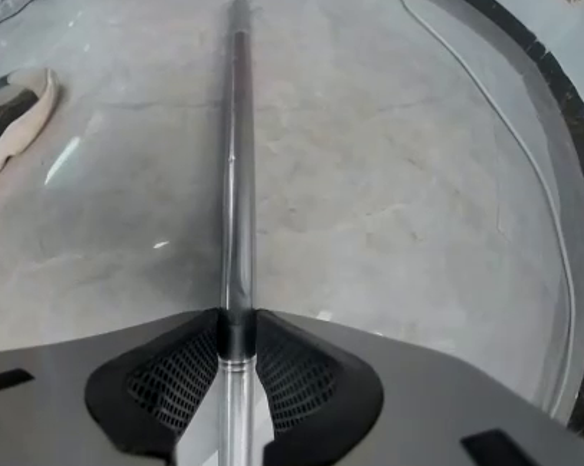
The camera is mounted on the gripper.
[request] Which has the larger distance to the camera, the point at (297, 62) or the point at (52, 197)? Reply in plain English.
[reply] I think the point at (297, 62).
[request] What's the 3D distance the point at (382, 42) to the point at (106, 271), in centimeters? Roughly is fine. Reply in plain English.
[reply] Around 35 cm.
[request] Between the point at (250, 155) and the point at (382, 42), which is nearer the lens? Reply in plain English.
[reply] The point at (250, 155).
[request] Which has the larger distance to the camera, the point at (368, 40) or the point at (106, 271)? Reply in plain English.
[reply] The point at (368, 40) lies farther out.
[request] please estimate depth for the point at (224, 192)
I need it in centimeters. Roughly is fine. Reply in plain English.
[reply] Its depth is about 13 cm.
